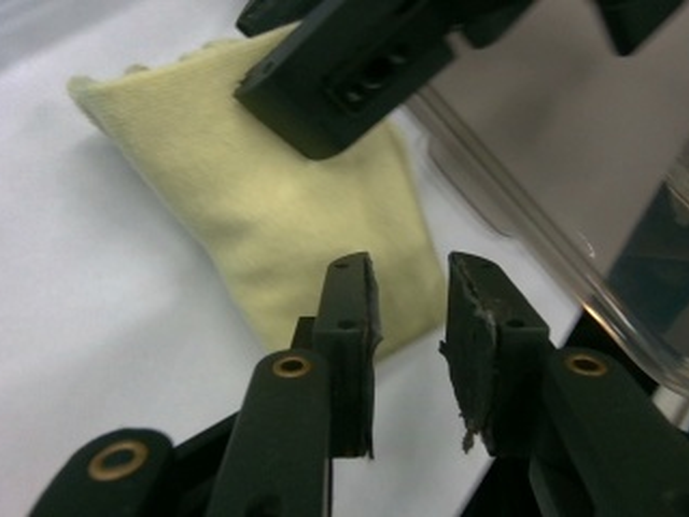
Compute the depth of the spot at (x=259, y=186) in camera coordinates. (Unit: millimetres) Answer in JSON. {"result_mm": 111}
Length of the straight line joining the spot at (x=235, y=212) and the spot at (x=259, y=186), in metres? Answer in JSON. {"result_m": 0.008}
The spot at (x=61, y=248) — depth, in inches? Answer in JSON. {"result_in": 4.6}
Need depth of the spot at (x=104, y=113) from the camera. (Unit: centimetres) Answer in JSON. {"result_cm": 9.7}
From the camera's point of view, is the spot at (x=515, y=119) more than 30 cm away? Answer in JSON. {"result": false}
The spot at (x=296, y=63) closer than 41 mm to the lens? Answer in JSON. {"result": false}
